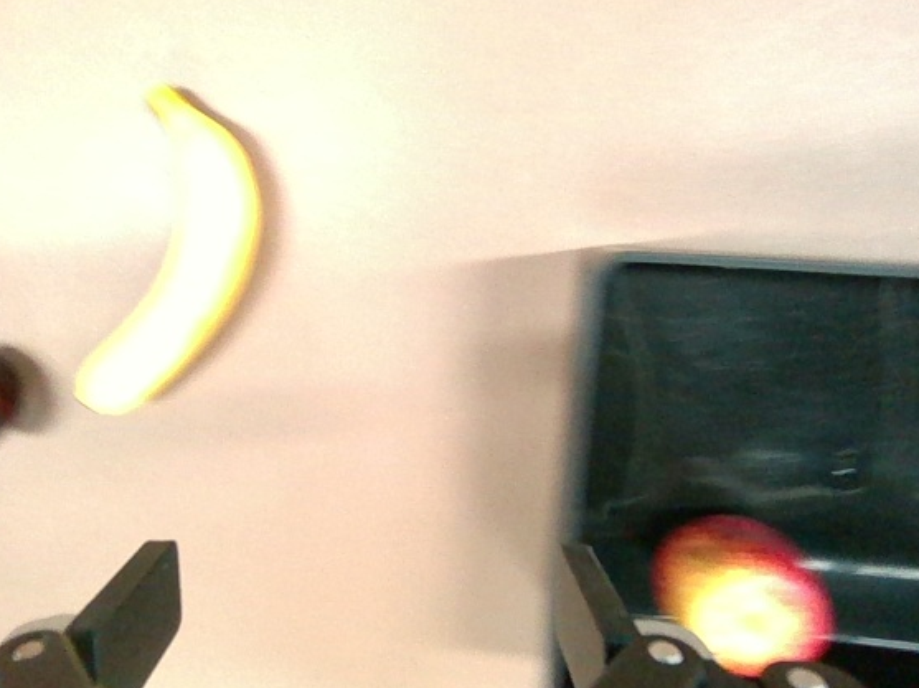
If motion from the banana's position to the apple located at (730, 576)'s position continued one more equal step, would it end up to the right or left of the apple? right
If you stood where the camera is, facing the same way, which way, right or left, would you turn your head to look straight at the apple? right
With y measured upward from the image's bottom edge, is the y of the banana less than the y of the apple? no
